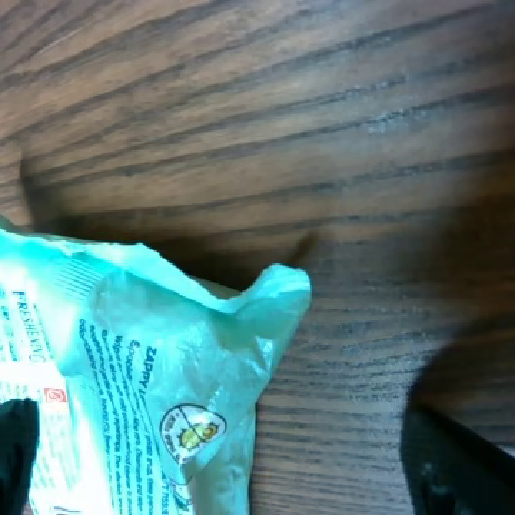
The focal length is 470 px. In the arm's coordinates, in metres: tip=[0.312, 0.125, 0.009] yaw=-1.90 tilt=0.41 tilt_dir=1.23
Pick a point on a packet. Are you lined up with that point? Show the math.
Packet: pixel (142, 349)
Where the gripper would land: (221, 425)
Gap right in the image ≈ -0.010 m
Gap up in the image ≈ 0.023 m
Image right, in the arm's axes = (cos(yaw), sin(yaw)) = (cos(-1.90), sin(-1.90)) = (-0.323, -0.946)
Image up, in the arm's axes = (-sin(yaw), cos(yaw)) = (0.946, -0.323)
Move = gap right × image right + gap up × image up = -0.010 × (-0.323, -0.946) + 0.023 × (0.946, -0.323) = (0.025, 0.002) m
Target = tip + move = (0.312, 0.125) + (0.025, 0.002) = (0.337, 0.127) m
Distance to move = √(0.025² + 0.002²) = 0.025 m
Lined up (within 0.02 m)? 0.025 ≥ 0.02, so no
